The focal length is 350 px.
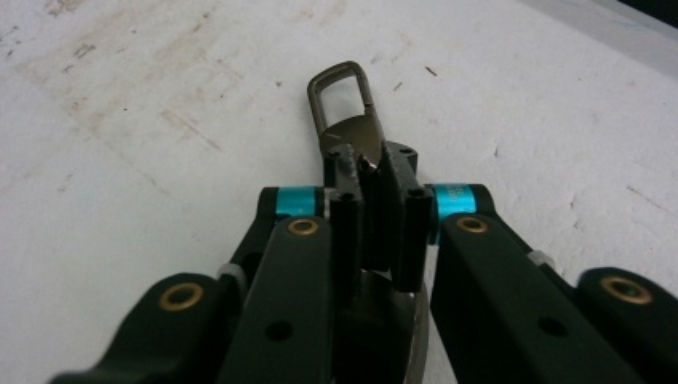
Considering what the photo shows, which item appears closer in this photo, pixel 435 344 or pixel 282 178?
pixel 435 344

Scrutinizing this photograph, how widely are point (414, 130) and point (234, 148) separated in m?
0.063

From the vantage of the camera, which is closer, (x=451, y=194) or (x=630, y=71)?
(x=451, y=194)

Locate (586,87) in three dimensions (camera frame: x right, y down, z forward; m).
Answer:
(0.089, -0.038, 0.124)

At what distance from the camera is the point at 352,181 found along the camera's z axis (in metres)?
0.084

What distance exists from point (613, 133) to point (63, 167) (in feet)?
0.624

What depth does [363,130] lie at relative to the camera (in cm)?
10.3

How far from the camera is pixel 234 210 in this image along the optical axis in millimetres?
112

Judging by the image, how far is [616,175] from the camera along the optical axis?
112 mm

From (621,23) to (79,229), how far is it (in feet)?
0.690

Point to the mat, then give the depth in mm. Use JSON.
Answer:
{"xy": [120, 120], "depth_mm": 126}

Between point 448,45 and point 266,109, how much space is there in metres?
0.074

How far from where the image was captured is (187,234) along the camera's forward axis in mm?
110

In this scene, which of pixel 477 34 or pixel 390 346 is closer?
pixel 390 346

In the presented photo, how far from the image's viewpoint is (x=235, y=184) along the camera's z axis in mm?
115

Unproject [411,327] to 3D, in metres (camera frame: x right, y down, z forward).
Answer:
(0.017, 0.032, 0.081)

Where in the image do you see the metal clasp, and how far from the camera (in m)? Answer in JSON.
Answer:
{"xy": [344, 109], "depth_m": 0.124}

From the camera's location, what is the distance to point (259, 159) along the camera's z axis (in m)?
0.118

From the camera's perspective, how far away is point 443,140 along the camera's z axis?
11.9 cm
